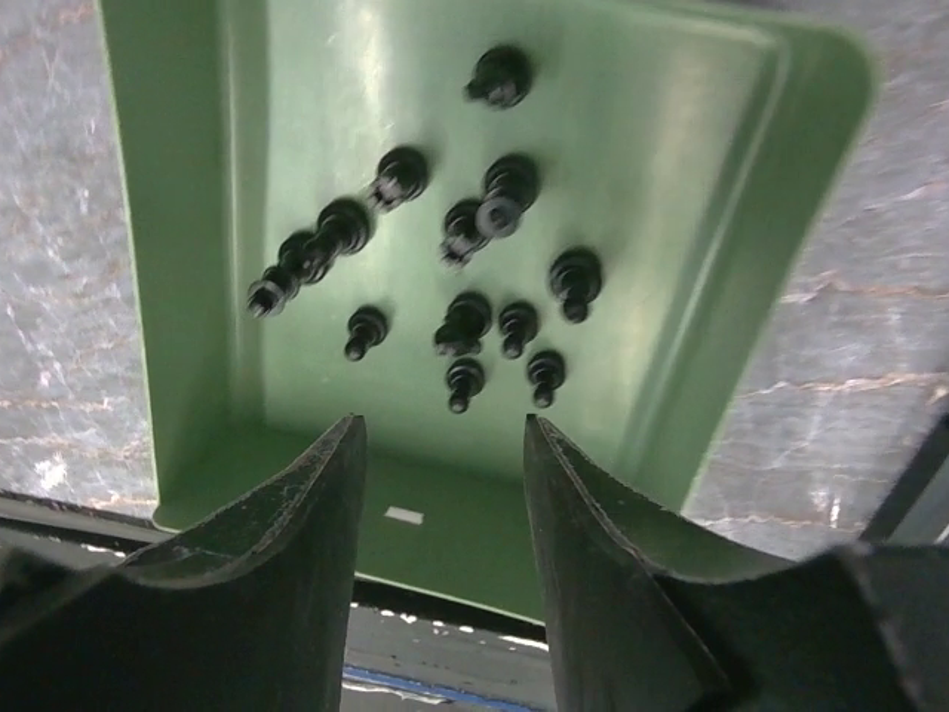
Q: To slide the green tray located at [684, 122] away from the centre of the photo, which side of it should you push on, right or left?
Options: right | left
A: left
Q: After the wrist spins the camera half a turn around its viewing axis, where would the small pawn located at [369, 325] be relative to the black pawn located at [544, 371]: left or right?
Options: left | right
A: right
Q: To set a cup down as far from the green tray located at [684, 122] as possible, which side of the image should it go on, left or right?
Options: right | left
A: left
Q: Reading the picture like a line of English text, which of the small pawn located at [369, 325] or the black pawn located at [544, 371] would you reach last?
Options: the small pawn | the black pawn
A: the black pawn
